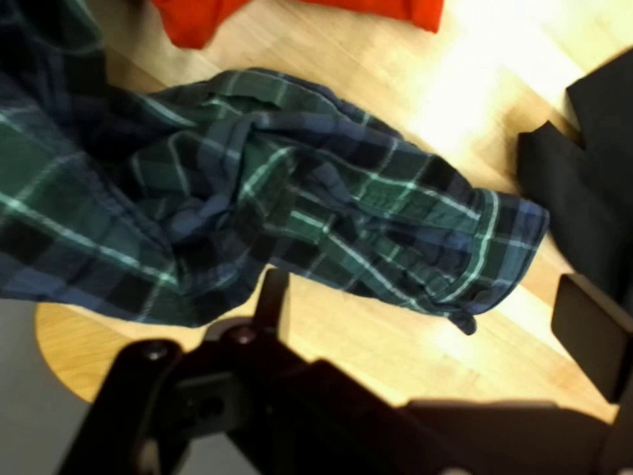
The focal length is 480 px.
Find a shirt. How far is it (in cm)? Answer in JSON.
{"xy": [114, 200], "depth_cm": 23.2}
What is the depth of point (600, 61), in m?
0.309
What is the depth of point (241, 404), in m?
0.114
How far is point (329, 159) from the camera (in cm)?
26.9
